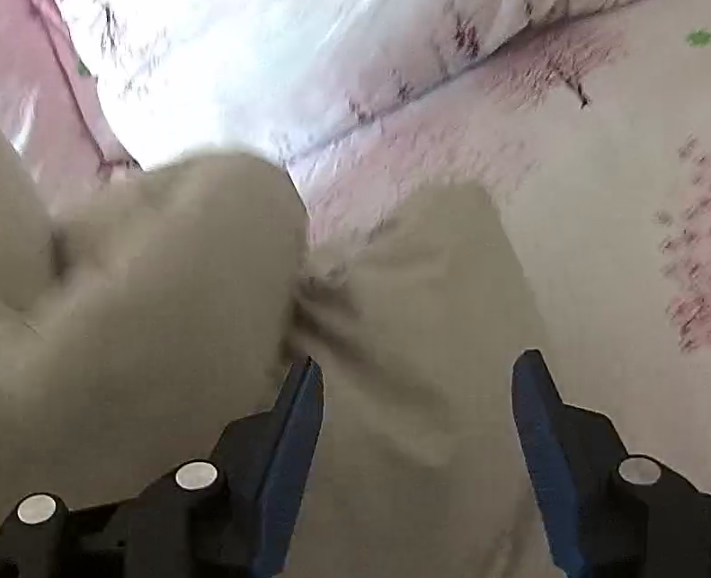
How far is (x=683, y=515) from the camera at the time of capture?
0.213 ft

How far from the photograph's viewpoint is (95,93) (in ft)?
1.575

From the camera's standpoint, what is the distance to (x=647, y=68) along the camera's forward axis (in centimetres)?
32.1

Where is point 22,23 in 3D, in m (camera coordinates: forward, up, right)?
(0.433, 0.248, -0.339)

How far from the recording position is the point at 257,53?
1.243 ft

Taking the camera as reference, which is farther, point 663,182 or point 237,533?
point 663,182

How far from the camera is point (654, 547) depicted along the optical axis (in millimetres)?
61

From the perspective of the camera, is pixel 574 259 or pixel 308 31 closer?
pixel 574 259

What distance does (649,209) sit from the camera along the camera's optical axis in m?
0.261

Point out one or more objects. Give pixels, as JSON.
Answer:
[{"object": "jacket", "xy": [412, 364]}]

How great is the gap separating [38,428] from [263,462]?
67 mm

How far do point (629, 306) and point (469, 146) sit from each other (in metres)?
0.168

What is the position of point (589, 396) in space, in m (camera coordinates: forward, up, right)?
(0.224, -0.049, 0.100)

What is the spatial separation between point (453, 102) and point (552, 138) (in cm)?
9.9

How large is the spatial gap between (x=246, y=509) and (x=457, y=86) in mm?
392

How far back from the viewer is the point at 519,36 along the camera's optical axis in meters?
0.412

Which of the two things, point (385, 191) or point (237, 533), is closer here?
point (237, 533)

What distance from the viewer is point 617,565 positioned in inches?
2.53
